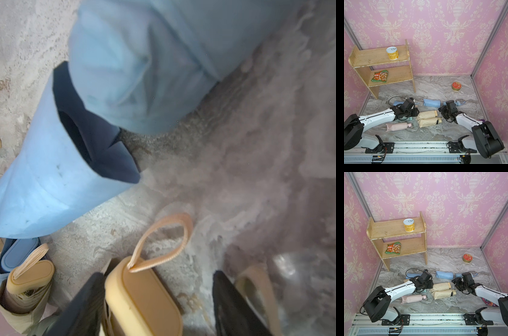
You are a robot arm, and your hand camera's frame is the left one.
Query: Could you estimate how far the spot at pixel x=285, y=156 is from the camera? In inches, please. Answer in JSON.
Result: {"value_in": 2.9}
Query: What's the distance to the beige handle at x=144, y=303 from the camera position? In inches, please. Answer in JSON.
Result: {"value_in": 4.6}
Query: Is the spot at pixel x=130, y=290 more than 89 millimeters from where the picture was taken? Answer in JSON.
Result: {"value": true}
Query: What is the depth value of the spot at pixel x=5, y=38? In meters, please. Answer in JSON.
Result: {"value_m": 0.192}
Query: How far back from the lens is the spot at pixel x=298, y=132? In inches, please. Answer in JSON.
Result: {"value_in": 2.7}
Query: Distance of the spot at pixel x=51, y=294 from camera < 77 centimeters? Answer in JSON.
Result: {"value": true}
